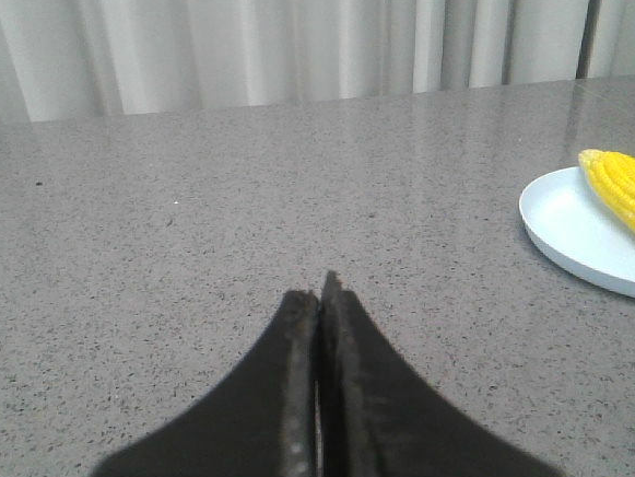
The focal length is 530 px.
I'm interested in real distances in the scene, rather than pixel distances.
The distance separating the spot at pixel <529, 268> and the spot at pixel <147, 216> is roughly 33.0 centimeters.
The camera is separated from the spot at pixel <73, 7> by 68.5 centimeters.
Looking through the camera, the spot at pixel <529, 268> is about 39.7 centimeters away.
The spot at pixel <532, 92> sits 73.7 centimeters from the camera.
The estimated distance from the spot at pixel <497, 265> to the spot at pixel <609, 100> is 43.5 centimeters.
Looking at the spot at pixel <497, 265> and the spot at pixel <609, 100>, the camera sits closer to the spot at pixel <497, 265>.
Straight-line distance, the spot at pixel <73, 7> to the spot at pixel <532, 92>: 62.4 centimeters.
